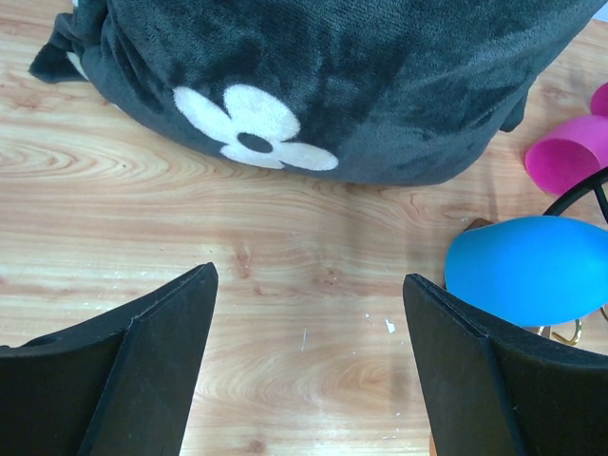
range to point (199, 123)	26.9 cm
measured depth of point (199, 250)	36.2 cm
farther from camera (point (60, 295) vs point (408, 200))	Point (408, 200)
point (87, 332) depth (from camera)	8.0 cm
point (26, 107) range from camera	35.0 cm
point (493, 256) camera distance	25.5 cm
